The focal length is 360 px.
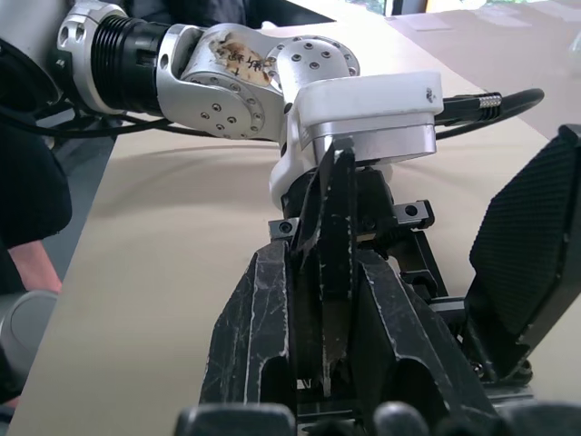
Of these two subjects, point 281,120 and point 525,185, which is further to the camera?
point 281,120

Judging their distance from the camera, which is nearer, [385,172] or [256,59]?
[385,172]

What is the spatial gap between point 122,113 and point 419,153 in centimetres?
21.5

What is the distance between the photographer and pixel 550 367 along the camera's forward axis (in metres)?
0.145

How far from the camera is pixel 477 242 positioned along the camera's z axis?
0.327 ft

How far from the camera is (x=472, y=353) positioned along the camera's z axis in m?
0.103

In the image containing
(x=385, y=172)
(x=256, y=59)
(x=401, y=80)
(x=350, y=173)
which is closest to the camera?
(x=350, y=173)

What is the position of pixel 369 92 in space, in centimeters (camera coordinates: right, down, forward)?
(2.3, -3.6, 10.6)

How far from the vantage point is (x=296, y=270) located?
3.18 inches

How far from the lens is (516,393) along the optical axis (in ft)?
0.330

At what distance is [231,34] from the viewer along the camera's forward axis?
204 millimetres

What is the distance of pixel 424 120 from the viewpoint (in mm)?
109

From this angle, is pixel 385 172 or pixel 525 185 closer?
pixel 525 185

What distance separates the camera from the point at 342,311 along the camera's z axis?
73 mm

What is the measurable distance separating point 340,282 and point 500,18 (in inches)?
23.05

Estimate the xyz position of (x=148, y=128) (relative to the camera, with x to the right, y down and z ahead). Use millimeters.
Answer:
(-105, -62, 260)

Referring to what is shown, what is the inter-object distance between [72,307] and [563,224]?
21.6cm

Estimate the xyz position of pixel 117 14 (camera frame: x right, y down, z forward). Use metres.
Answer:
(-0.107, -0.122, 0.216)

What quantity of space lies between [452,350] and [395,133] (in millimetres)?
69

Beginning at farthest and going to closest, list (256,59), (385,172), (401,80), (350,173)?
(256,59) → (385,172) → (401,80) → (350,173)

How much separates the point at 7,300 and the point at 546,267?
1.292ft

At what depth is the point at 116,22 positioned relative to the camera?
21.0 cm

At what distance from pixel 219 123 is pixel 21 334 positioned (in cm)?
25.1
